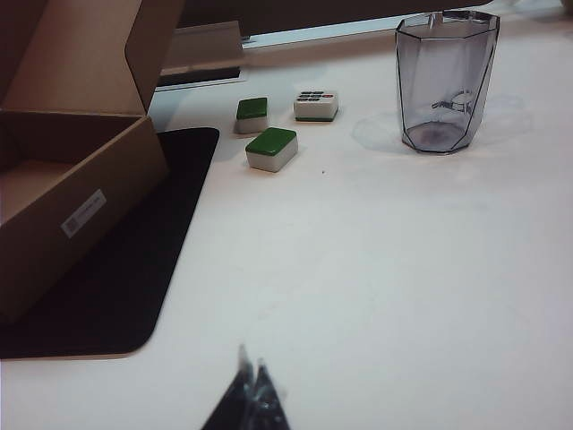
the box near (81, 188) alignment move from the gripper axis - 5.7 inches left and 2.2 inches down
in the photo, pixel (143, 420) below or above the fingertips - below
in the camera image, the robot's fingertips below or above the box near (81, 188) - below
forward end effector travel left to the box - 7.7 inches
